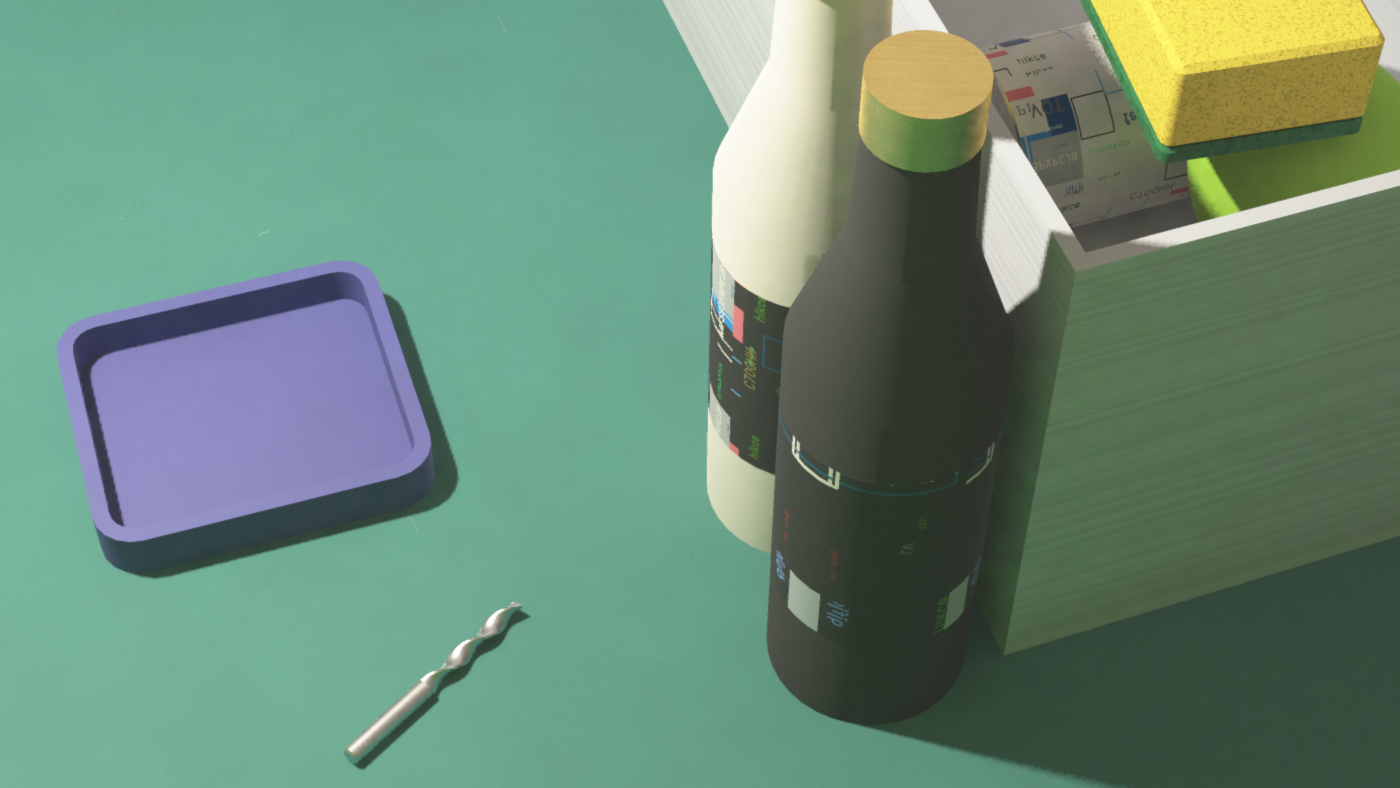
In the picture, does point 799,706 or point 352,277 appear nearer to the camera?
point 799,706

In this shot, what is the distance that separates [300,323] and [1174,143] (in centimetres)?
29.4

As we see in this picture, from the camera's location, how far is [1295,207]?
2.063 feet

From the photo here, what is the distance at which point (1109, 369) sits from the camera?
651 mm

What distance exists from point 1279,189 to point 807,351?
0.196m

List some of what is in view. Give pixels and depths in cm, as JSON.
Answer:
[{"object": "bottle", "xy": [892, 404], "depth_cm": 61.9}]

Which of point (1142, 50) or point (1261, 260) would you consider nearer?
point (1261, 260)

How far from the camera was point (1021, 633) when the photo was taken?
0.738 m

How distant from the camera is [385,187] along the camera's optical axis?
2.845ft

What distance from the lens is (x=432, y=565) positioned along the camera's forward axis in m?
0.763

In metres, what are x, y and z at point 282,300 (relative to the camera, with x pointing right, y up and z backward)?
(-0.138, 0.031, -0.821)

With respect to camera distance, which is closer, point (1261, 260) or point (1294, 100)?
point (1261, 260)

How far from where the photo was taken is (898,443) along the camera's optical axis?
62.6cm

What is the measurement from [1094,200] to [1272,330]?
0.536 feet

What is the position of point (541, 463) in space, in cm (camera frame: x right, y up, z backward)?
(-5.1, -2.2, -78.9)

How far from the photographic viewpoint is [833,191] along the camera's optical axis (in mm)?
651

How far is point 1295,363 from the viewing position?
2.230 ft

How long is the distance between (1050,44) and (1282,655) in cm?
21.6
